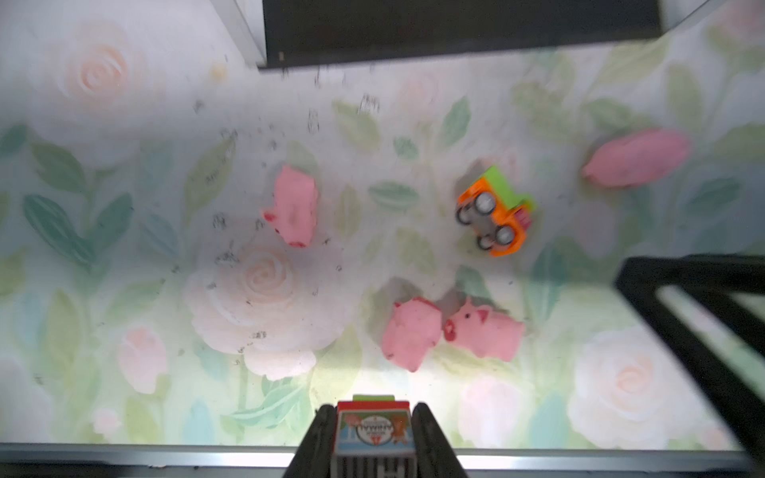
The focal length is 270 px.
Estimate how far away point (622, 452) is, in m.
0.188
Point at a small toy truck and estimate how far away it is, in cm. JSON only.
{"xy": [492, 210], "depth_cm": 15.9}
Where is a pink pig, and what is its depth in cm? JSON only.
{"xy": [291, 216], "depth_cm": 15.6}
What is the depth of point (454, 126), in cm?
18.4
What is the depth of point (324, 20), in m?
0.172
